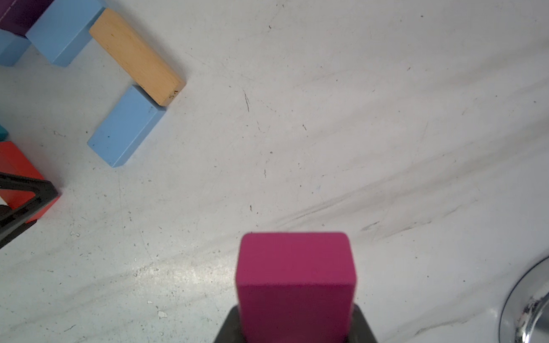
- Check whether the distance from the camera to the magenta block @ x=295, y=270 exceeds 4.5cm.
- Yes
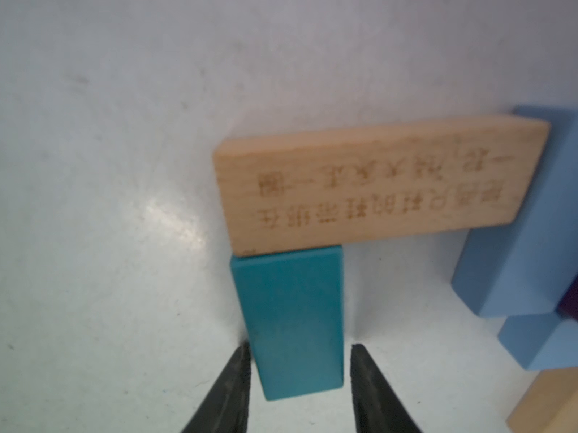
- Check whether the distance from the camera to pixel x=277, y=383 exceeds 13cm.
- No
